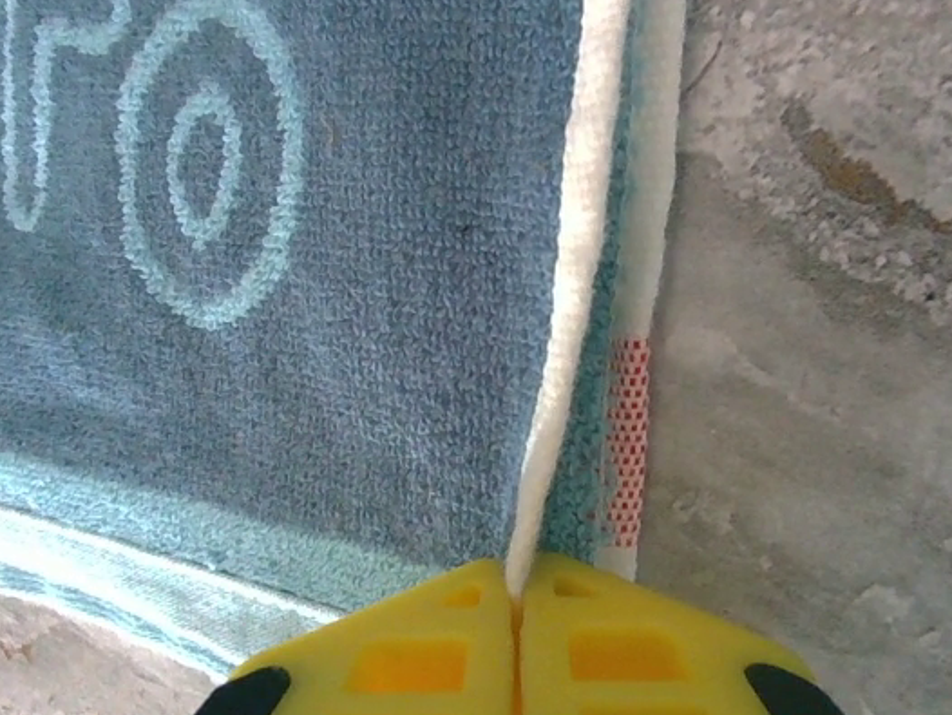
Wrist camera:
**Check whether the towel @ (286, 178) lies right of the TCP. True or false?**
False.

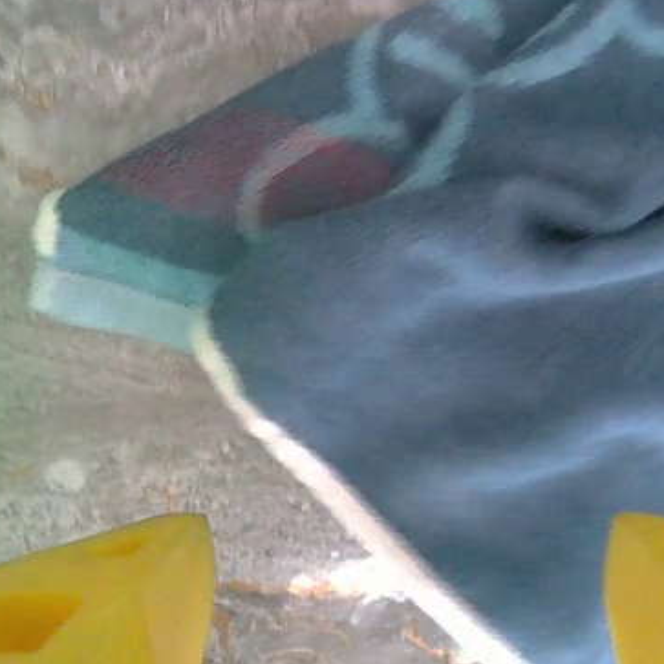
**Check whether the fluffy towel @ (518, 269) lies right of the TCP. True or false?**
True.

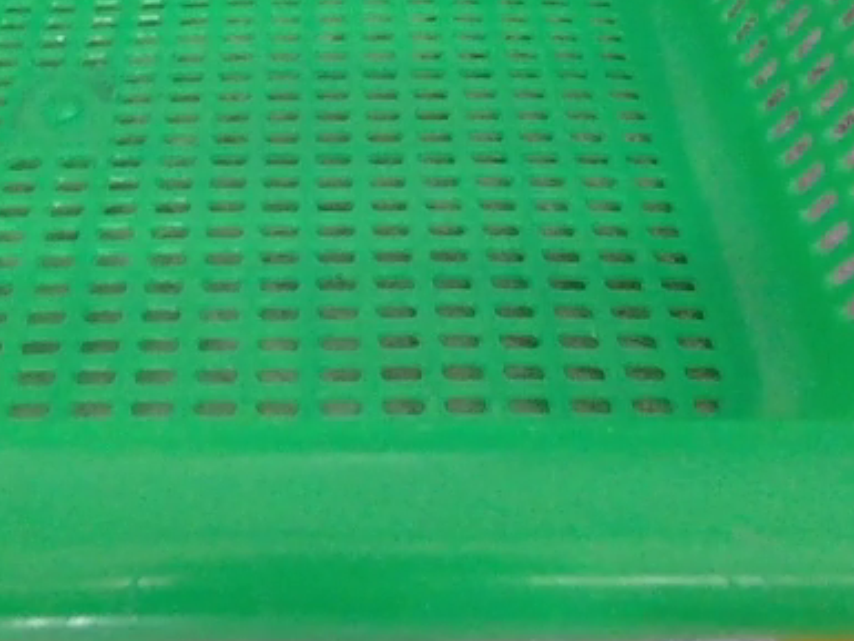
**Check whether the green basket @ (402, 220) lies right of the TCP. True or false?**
True.

